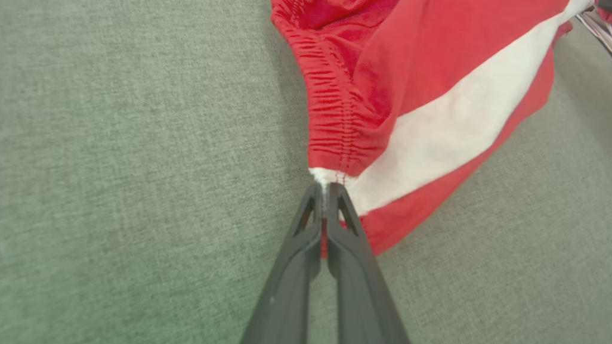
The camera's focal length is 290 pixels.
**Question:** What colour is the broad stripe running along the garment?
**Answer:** White

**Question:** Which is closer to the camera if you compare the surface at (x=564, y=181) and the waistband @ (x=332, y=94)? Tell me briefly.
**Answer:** The waistband @ (x=332, y=94), it seems.

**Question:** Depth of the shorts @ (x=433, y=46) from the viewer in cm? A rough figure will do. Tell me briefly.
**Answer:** Looks like 14 cm.

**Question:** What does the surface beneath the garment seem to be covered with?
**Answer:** It seems to be covered with a woven fabric.

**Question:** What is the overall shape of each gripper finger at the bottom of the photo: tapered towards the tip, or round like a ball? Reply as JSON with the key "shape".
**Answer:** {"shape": "tapered towards the tip"}

